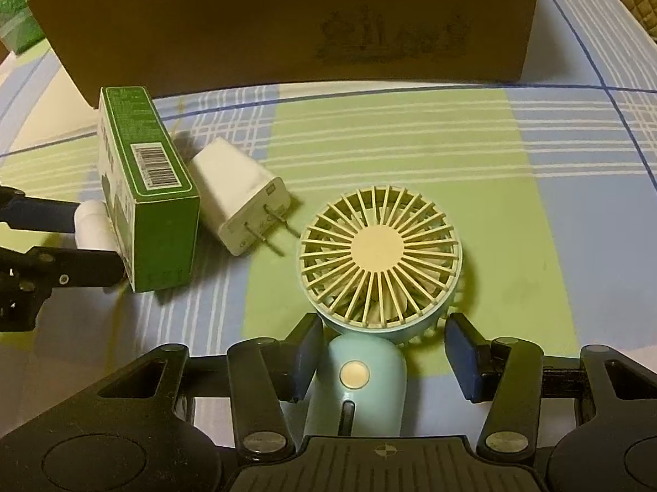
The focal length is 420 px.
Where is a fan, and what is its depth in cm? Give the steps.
Pixel: (381, 254)
Endpoints: (300, 245), (458, 276)
Span in the image = sqrt((458 - 300)**2 + (276 - 245)**2) = 161 px
Physical span ~ 5.5 cm
Depth = focal length * physical span / span in the image = 420 * 5.5 / 161 = 14.3 cm
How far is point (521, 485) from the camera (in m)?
0.047
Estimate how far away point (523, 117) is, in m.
0.234
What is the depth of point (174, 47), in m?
0.231
